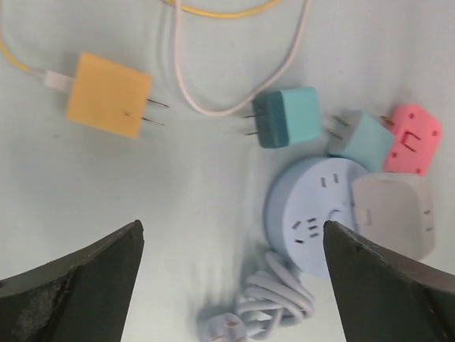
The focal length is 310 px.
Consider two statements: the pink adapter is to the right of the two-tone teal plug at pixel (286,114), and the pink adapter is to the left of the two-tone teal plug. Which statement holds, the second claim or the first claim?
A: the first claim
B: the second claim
A: the first claim
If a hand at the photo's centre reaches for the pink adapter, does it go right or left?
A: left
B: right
B: right
